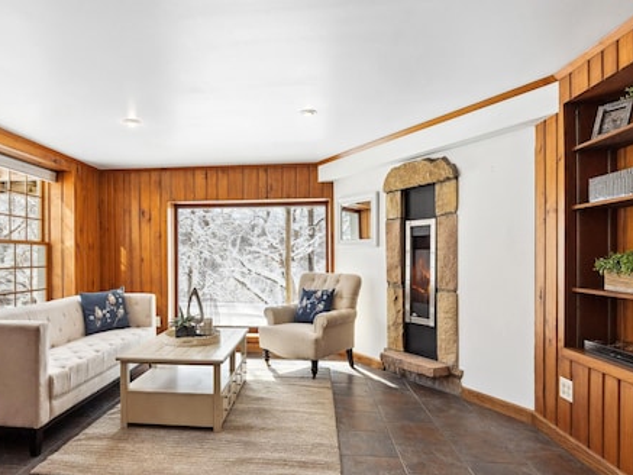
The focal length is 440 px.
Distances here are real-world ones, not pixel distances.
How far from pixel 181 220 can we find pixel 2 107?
2.57 meters

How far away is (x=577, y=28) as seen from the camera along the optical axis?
2.49m

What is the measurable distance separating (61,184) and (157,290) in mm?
1626

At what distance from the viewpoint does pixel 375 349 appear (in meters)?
4.67

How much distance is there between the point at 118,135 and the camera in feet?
12.8

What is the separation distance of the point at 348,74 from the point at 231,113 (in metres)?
1.05

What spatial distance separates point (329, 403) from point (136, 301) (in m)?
2.24

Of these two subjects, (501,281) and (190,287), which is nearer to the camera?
(501,281)

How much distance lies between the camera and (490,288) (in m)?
3.64

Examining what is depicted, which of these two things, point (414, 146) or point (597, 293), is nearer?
point (597, 293)

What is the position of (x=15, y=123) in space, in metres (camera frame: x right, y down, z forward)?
(-2.54, -0.96, 3.47)

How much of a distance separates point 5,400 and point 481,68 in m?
3.50

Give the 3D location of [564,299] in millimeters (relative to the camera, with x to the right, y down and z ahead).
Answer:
(1521, 394, 2957)

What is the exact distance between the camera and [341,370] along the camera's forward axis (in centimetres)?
449

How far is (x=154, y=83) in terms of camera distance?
2820 mm

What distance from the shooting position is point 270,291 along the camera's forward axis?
221 inches

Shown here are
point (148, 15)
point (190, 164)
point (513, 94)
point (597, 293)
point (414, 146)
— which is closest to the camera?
point (148, 15)

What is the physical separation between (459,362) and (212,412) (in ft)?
7.12

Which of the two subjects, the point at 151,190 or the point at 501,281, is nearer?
the point at 501,281

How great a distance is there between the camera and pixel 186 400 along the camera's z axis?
275cm

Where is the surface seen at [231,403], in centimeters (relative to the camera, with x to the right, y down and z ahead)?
(-64, 124, 315)

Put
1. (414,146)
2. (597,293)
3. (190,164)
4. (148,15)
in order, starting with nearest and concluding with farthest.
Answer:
(148,15) < (597,293) < (414,146) < (190,164)

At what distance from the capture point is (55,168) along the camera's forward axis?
4.53 meters
